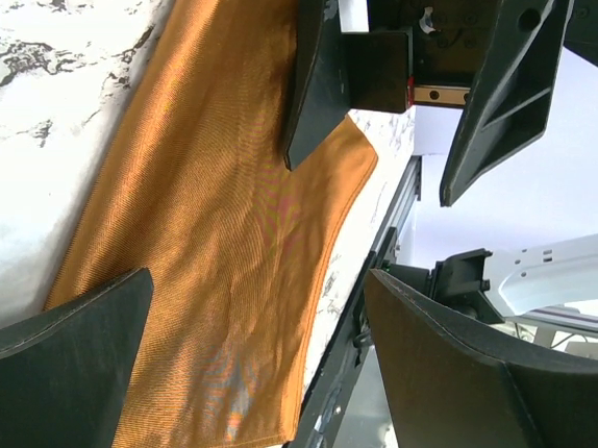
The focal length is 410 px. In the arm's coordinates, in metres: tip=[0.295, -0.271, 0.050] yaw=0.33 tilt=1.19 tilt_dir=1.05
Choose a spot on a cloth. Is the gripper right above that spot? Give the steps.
Cloth: pixel (196, 201)
Spot straight below the gripper: (174, 265)
Offset right in the image ≈ 0.016 m
Offset up in the image ≈ 0.024 m
Image right, in the arm's axes = (cos(yaw), sin(yaw)) = (cos(0.33), sin(0.33)) = (0.946, 0.324)
Image up, in the arm's axes = (-sin(yaw), cos(yaw)) = (-0.324, 0.946)
Move = offset right * image right + offset up * image up = 0.016 * (0.946, 0.324) + 0.024 * (-0.324, 0.946) = (0.007, 0.028) m
Goal = tip + move = (0.295, -0.271) + (0.007, 0.028) = (0.302, -0.243) m
Length of the move = sqrt(0.007^2 + 0.028^2) = 0.029 m
Lined up (within 0.02 m)? 0.029 >= 0.02, so no
